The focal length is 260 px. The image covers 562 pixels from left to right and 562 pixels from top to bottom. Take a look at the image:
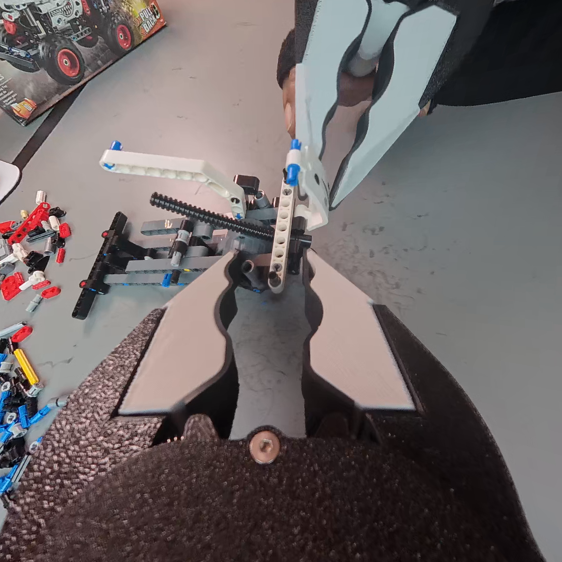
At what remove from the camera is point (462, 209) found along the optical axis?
7.64 inches

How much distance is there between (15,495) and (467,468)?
0.262 meters

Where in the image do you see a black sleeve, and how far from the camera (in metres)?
(517, 54), 0.215 metres

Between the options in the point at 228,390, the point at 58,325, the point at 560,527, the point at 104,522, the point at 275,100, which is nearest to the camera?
the point at 104,522

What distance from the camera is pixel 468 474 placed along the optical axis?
52 mm

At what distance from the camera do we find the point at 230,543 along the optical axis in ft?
0.131

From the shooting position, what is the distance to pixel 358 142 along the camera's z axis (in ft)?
0.447

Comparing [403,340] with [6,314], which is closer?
[403,340]

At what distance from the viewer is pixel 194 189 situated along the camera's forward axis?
0.835 feet

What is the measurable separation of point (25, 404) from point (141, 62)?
44.9 cm

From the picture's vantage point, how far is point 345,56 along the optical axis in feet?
0.425

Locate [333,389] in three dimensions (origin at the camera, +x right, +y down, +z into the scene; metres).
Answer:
(0.014, 0.028, 0.068)

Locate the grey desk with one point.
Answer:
(453,239)

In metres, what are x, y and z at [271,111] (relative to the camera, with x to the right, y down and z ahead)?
(-0.010, -0.182, 0.278)

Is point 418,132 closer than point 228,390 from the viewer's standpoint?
No

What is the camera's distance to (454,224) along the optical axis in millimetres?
191

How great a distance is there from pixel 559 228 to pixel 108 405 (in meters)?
0.262

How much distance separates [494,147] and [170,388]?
0.280 meters

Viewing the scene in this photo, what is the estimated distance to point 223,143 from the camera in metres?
0.273
